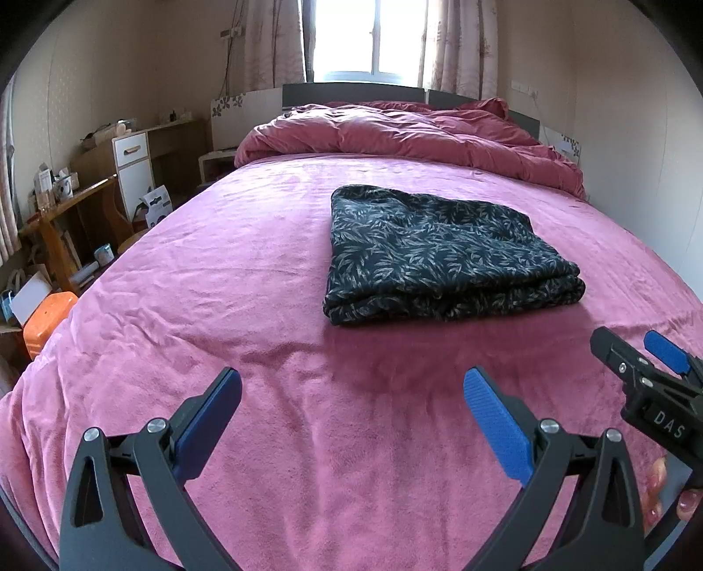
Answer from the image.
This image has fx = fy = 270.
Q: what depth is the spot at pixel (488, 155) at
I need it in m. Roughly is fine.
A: 0.92 meters
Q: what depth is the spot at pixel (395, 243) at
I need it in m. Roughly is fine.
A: 0.26 meters
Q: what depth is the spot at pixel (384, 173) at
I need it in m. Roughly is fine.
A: 0.68 meters
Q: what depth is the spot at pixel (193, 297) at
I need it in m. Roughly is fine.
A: 0.25 meters
